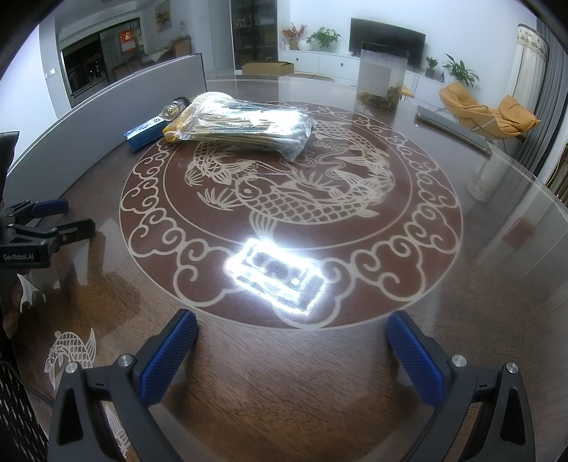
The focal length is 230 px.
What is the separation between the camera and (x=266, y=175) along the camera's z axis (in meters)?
0.198

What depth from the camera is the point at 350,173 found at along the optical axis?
199mm

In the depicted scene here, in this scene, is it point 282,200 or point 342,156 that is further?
point 342,156

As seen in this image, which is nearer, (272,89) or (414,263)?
(414,263)

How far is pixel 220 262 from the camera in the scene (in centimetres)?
14.1

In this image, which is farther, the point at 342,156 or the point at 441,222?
the point at 342,156

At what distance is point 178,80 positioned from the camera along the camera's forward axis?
30.8cm

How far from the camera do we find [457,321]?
0.104 meters

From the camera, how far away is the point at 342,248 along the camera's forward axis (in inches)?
5.71

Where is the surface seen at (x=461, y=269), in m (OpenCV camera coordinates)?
(0.134, 0.026, 0.129)

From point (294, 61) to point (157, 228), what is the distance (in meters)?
3.288

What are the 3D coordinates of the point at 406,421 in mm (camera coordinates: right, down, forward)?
(64, 98, 71)

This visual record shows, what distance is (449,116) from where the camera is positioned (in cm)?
144.5

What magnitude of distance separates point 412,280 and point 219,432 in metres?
0.145

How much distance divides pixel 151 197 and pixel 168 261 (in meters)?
0.085

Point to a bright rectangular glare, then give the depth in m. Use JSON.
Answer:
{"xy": [278, 278], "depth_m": 0.133}

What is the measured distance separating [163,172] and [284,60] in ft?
10.773

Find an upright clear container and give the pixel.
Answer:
[382, 75]

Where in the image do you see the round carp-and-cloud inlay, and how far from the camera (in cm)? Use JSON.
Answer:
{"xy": [290, 201], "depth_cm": 17.5}

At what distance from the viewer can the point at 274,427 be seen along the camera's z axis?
7.8 centimetres
